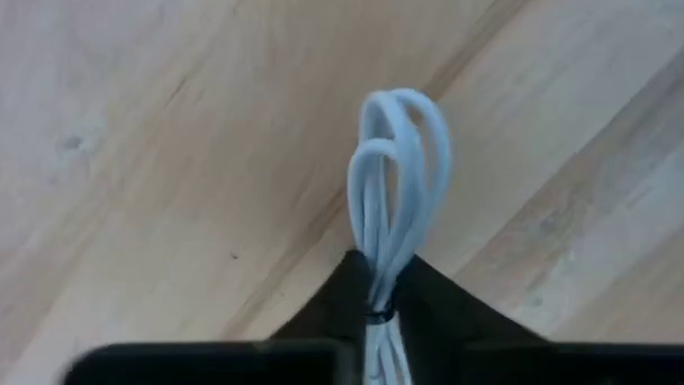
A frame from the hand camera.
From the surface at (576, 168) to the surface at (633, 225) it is 2.5 cm.
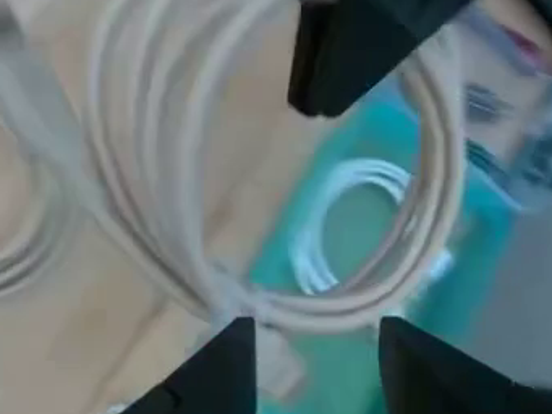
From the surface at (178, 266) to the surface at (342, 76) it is 7.6 cm.
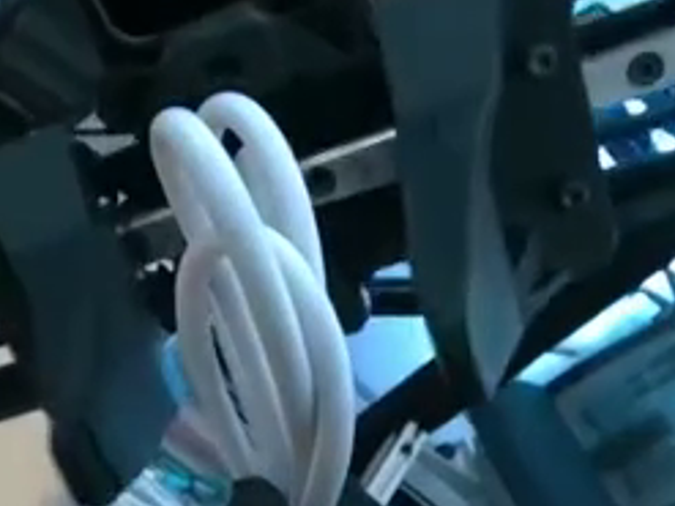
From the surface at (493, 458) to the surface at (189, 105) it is 221.9 cm.
